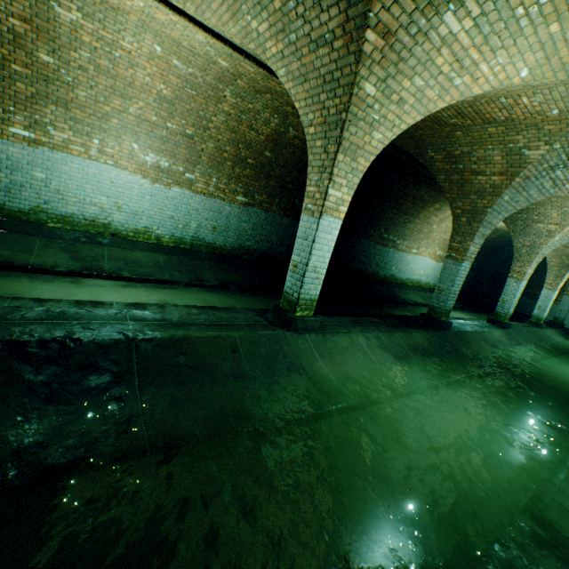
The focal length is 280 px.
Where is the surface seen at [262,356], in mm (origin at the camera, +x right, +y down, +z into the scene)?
(-292, 972, 3818)

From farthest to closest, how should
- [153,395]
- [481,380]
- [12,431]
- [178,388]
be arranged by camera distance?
1. [481,380]
2. [178,388]
3. [153,395]
4. [12,431]

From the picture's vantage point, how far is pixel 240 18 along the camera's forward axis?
4020 mm

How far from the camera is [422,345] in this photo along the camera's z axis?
631cm

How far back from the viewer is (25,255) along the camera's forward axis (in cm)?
571

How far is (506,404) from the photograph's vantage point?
5.10 m

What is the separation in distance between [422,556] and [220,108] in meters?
8.30

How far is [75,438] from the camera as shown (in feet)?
6.98

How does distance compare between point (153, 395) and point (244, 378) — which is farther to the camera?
point (244, 378)

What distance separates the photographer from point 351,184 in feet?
14.2

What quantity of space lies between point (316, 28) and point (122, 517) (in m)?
5.01

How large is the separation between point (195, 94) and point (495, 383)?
9.16 meters

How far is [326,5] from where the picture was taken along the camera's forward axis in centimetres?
311

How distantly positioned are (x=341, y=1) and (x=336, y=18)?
164 mm

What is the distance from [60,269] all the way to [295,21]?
229 inches

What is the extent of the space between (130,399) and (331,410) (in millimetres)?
2159

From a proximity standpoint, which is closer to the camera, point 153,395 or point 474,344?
point 153,395

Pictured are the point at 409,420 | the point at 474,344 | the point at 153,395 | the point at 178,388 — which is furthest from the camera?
the point at 474,344

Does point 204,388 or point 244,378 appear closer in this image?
point 204,388

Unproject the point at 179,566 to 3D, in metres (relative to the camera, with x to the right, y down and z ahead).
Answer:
(-0.62, 1.65, 1.66)

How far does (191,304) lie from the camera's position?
19.6 feet

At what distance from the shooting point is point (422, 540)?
7.25 ft

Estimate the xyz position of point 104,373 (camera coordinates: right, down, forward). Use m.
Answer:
(-1.71, 0.85, 2.71)
